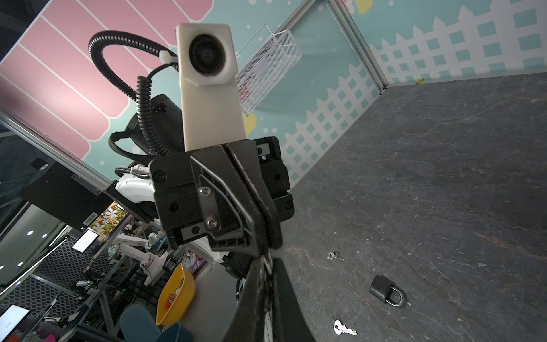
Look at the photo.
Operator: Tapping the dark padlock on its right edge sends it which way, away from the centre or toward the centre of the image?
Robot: toward the centre
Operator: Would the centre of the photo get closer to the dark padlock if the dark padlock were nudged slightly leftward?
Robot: yes
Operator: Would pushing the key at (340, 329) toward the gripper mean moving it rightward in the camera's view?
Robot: no
